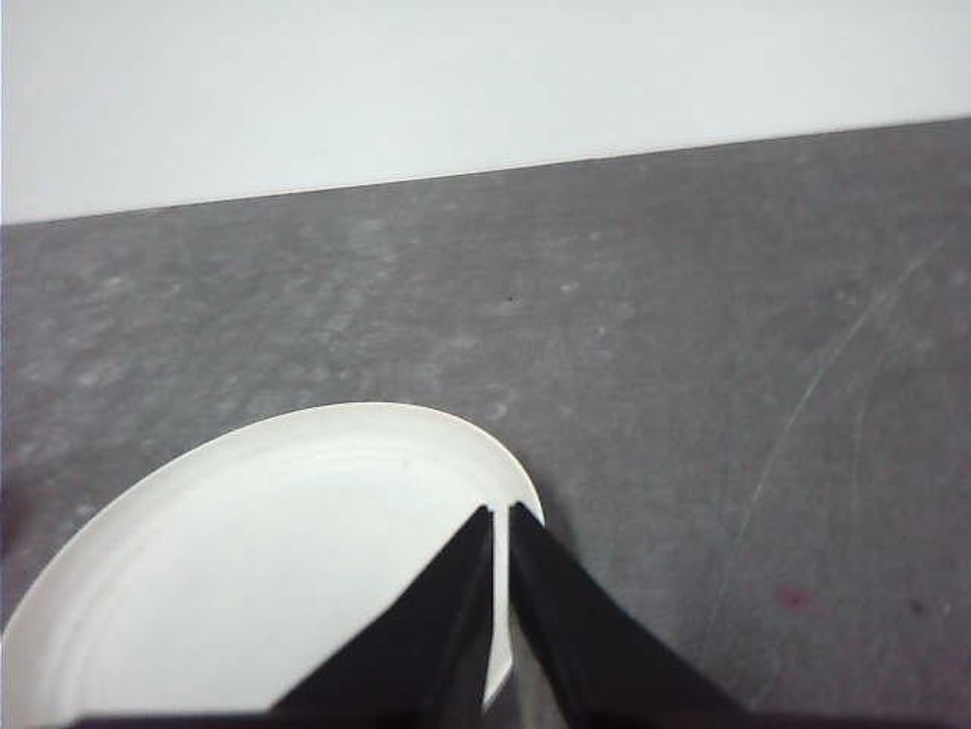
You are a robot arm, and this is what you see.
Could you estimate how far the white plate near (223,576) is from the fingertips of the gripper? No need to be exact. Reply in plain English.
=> The gap between the jaw tips and the white plate near (223,576) is about 20 cm.
